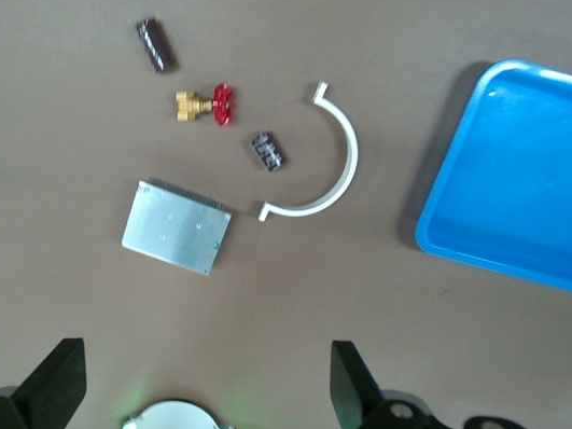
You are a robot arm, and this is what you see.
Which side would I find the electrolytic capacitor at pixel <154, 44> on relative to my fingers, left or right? Left.
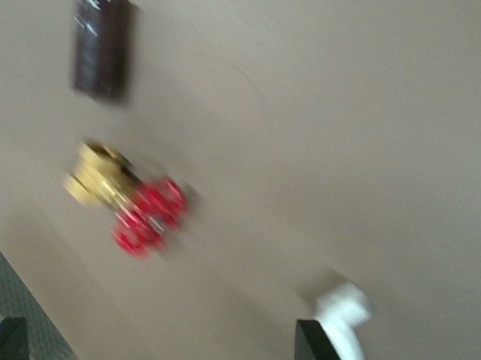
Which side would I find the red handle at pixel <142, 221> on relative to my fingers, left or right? Left.
